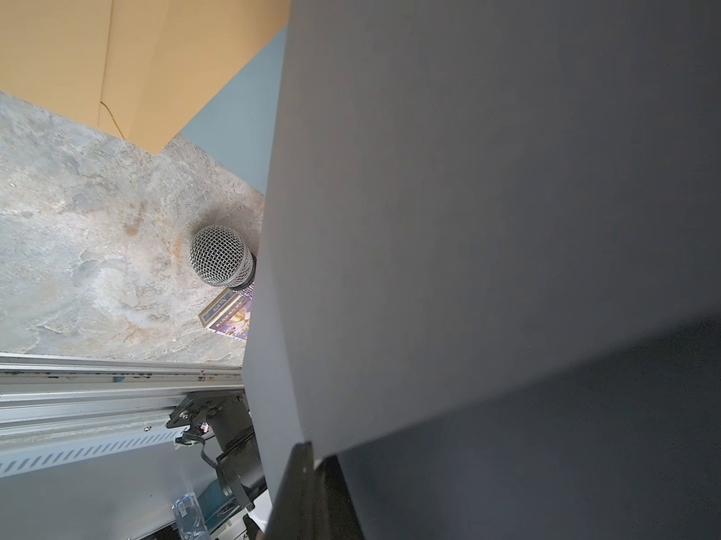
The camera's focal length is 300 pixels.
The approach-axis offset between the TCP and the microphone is 0.173 metres.
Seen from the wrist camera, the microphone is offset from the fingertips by 0.079 metres to the left.
